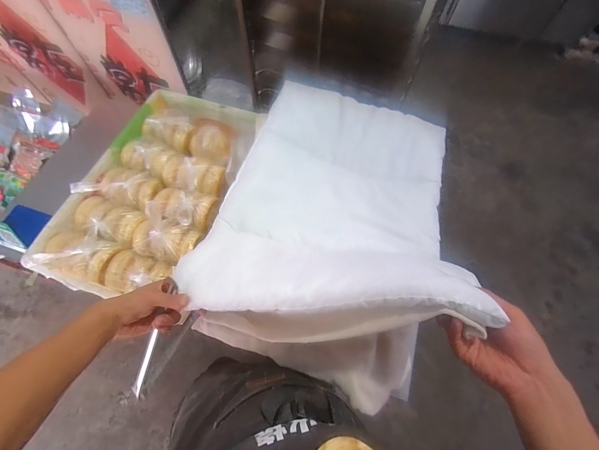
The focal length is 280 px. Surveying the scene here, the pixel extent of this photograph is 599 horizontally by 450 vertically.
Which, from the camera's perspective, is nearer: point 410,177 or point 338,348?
point 338,348

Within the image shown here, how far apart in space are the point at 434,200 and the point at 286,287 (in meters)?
0.442

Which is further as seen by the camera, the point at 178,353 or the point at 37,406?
the point at 178,353

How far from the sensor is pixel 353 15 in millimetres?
849

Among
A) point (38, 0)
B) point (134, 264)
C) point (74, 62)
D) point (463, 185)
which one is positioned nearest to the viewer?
point (134, 264)

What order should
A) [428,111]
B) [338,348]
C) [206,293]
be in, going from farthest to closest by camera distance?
[428,111], [338,348], [206,293]

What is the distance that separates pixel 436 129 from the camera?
0.747 m

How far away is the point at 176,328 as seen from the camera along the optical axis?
1.776 feet

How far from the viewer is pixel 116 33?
3.079 feet

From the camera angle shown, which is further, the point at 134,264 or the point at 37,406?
the point at 134,264

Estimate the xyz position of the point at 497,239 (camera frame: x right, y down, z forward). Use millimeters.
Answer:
(1127, 85, 1608)

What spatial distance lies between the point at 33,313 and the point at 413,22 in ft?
7.044

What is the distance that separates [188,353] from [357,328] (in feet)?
4.163

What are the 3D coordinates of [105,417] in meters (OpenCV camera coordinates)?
(-0.908, 0.898, 1.318)

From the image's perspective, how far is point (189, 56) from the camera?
1700 millimetres

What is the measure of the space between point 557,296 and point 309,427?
185.0cm

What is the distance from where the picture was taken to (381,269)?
1.319ft

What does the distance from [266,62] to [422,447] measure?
1855 millimetres

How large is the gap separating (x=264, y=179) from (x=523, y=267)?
161.5 cm

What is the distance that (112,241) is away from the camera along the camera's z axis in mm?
693

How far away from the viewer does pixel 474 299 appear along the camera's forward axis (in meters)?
0.326

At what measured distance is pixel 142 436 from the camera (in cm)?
127.3

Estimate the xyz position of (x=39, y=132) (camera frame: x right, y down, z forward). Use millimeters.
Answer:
(-912, -324, 988)
